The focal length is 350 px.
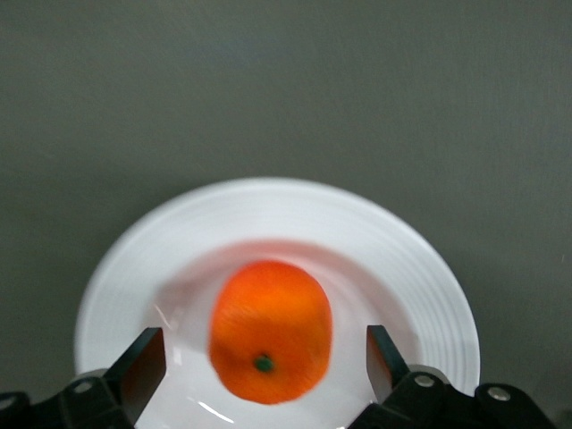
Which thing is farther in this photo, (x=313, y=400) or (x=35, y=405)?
(x=313, y=400)

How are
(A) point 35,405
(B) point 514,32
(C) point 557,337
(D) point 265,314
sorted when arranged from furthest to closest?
1. (C) point 557,337
2. (B) point 514,32
3. (D) point 265,314
4. (A) point 35,405

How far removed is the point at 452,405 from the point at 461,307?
0.096m

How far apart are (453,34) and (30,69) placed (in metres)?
0.234

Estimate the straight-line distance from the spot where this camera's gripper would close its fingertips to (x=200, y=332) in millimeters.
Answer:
62

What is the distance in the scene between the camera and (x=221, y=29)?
0.186m

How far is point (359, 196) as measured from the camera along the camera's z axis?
0.663 feet

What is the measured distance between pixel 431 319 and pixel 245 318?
104 mm

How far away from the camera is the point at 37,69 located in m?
0.195

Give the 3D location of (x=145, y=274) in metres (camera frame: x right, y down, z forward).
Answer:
(-0.077, 0.030, 0.185)

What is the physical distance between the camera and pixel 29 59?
19.4 cm

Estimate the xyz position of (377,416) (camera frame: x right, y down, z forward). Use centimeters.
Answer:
(2.2, 4.9, 8.4)

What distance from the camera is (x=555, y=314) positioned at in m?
0.212

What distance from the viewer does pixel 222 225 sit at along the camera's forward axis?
181 mm

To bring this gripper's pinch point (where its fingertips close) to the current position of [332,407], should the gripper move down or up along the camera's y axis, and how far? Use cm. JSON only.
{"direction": "down", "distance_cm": 5.9}

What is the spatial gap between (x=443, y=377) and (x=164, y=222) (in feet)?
0.460

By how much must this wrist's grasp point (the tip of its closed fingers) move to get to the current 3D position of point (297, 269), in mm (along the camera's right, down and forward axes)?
(15, -36, 17)

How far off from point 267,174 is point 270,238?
4.0 cm

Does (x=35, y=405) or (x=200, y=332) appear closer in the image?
(x=35, y=405)

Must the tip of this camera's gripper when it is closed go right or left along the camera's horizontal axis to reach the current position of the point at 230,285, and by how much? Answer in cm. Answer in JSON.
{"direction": "left", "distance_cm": 1.9}

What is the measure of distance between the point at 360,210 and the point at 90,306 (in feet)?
0.501

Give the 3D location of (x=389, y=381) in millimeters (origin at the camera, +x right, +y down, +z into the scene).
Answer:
(34, 55, 117)

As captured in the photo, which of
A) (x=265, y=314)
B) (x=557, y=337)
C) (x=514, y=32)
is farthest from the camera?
(x=557, y=337)

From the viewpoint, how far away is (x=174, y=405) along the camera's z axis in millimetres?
214

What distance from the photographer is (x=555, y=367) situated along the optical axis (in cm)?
22.0

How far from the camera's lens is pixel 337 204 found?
177 mm

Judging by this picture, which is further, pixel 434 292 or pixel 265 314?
pixel 434 292
